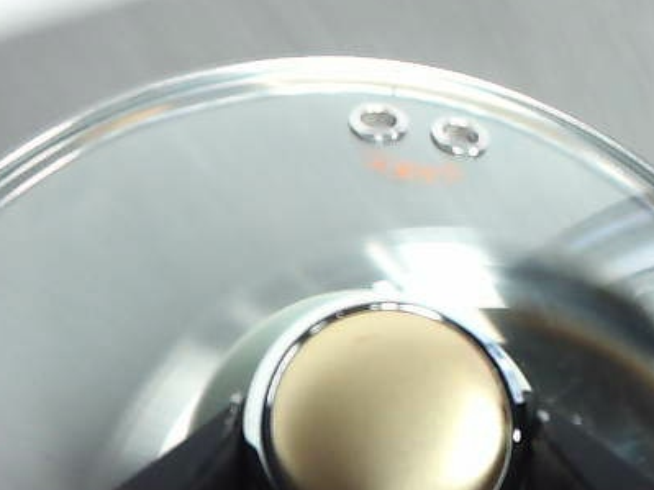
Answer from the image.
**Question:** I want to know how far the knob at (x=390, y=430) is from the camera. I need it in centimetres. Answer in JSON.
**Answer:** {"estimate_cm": 10.3}

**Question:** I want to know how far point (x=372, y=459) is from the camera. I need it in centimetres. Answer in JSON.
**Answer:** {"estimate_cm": 10.0}

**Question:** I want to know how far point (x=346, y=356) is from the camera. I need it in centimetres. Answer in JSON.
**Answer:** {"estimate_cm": 11.2}

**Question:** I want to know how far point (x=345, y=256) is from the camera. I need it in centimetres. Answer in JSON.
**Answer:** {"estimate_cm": 23.7}

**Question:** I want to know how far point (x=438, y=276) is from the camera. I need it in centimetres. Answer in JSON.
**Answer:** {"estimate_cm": 21.5}

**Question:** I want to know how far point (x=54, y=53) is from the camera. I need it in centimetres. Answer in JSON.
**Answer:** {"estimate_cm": 61.3}

